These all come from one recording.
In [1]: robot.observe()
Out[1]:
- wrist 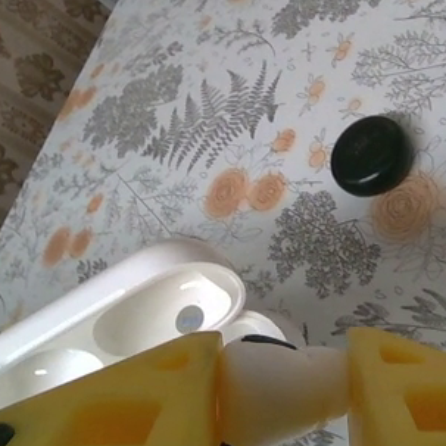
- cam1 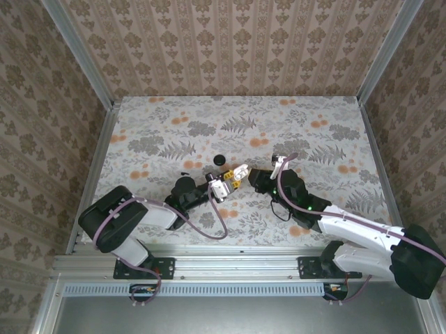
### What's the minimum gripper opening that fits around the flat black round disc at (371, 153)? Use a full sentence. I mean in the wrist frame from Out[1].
Side to side, the width of the flat black round disc at (371, 153) is about 4.8 cm.

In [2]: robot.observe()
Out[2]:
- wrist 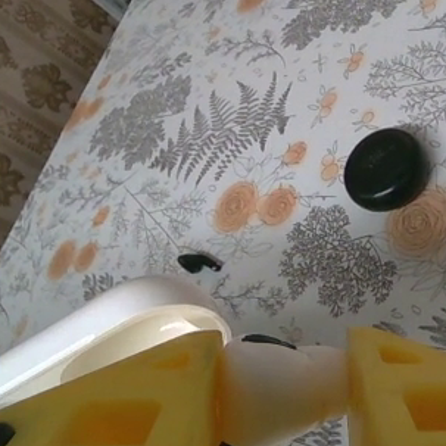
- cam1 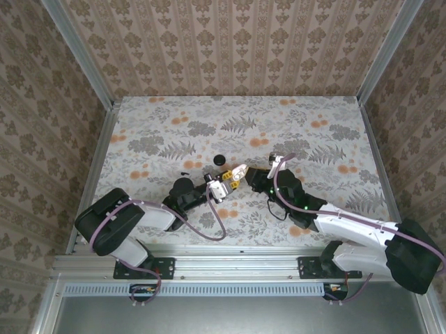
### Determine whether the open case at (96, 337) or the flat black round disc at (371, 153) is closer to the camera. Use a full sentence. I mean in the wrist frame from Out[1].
In the depth comparison of the open case at (96, 337) and the flat black round disc at (371, 153), the closer one is the open case.

